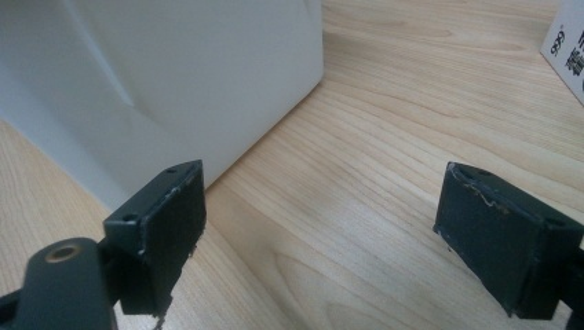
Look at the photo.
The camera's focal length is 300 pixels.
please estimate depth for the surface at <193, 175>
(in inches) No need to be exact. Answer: 3 inches
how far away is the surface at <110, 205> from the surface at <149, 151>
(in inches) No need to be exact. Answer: 1 inch
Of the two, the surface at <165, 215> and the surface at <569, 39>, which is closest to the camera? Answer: The surface at <165, 215>
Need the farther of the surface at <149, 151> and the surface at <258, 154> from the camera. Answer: The surface at <258, 154>
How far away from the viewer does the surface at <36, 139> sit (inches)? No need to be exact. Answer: 4 inches
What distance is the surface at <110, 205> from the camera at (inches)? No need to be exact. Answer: 5 inches
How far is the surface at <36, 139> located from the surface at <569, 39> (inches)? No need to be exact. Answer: 10 inches
